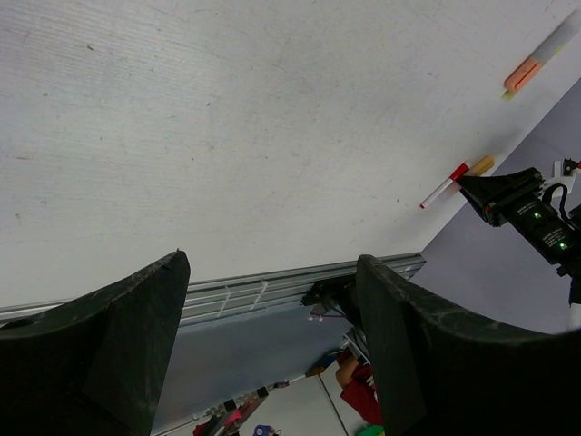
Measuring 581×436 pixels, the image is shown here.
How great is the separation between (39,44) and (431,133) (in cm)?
46.3

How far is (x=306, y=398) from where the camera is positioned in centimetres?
277.5

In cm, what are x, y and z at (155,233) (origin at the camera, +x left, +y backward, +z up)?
(13.4, -37.2, -1.3)

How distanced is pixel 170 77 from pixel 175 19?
0.04 meters

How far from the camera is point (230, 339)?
664 mm

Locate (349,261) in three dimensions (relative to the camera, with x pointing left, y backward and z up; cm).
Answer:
(-12.7, -68.2, -7.6)

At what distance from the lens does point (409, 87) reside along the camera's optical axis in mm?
411

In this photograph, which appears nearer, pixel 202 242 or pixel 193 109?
pixel 193 109

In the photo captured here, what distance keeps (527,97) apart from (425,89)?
27.7cm

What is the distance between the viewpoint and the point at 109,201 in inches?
12.37

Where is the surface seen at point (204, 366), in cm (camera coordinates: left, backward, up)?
(15.5, -69.8, -28.5)

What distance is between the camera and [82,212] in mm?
308

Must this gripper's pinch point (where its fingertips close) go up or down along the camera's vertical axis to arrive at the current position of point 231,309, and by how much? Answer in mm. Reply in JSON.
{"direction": "down", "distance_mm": 126}

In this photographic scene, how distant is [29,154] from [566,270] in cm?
66.4

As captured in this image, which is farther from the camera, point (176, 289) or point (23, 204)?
point (23, 204)

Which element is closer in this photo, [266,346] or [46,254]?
[46,254]

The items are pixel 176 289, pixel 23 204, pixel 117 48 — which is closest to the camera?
pixel 176 289

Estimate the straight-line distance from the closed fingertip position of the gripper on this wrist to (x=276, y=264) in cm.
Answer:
40.4

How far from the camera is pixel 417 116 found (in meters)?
0.46

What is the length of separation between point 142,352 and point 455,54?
17.83 inches

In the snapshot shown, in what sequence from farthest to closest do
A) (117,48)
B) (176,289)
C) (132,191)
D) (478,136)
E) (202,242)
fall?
(478,136), (202,242), (132,191), (117,48), (176,289)

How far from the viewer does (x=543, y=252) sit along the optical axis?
53.7cm

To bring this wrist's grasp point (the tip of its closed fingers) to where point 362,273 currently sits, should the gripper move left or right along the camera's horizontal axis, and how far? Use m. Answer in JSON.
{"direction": "right", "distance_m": 0.036}

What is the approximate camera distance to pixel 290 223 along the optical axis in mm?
487

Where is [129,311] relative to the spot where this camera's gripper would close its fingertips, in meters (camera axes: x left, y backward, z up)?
(0.037, 0.053, -0.008)

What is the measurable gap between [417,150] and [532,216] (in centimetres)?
22.4

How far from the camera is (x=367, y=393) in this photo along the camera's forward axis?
7.355 ft
